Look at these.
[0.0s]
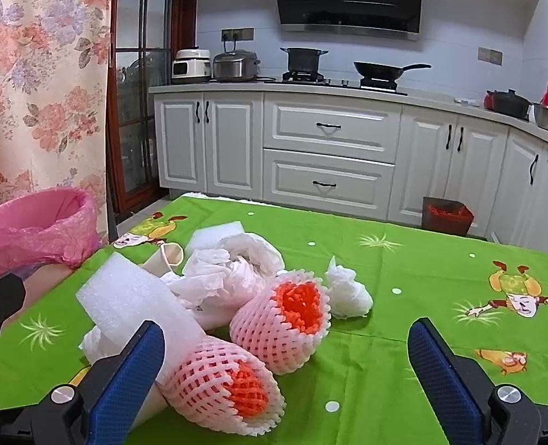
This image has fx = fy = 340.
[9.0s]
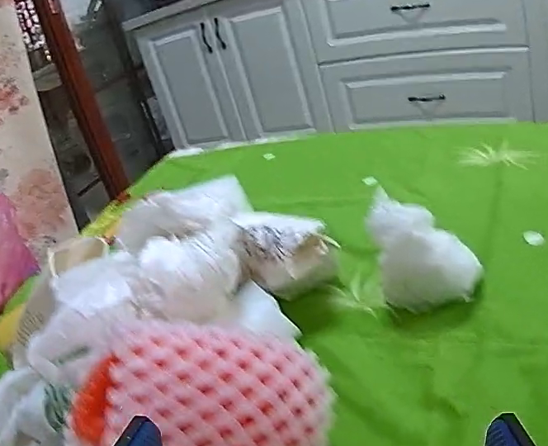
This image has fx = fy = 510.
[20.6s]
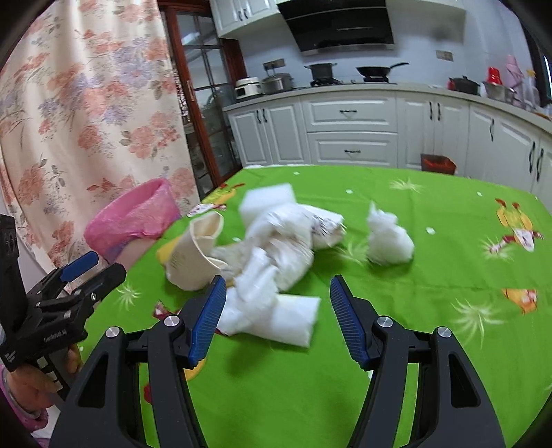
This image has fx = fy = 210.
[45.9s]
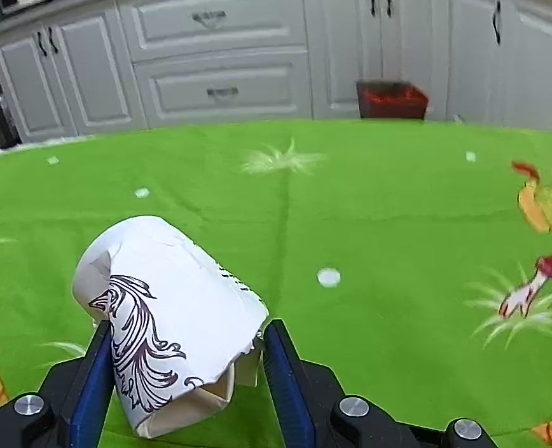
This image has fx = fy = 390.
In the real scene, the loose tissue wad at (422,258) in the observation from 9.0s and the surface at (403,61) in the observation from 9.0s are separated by 5.0 ft, point to point.
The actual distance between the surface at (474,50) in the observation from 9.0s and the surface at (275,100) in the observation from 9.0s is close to 2.5 ft.
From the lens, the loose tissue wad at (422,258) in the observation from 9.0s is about 0.8 ft away.
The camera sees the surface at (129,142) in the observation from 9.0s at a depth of 7.5 ft.
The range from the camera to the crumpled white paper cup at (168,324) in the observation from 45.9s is 0.3 ft.
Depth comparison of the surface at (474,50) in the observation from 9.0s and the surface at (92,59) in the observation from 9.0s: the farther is the surface at (92,59) in the observation from 9.0s.
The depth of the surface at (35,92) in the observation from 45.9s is 5.1 ft.
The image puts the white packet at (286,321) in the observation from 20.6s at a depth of 0.5 ft.
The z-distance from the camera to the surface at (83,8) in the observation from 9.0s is 6.7 ft.
